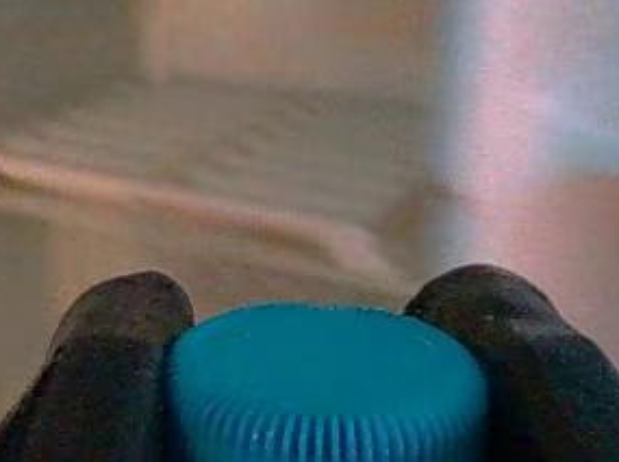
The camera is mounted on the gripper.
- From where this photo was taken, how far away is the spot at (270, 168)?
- I'd say 51.6 centimeters.
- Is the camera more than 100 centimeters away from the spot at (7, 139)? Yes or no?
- No
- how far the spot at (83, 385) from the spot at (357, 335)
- About 2.5 centimeters apart.
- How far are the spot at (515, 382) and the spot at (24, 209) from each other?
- About 51.0 centimeters.
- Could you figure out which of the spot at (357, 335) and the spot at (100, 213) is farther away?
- The more distant is the spot at (100, 213).
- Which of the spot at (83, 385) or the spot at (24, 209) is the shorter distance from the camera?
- The nearer one is the spot at (83, 385).
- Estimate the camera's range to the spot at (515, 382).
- It's 7.4 centimeters away.
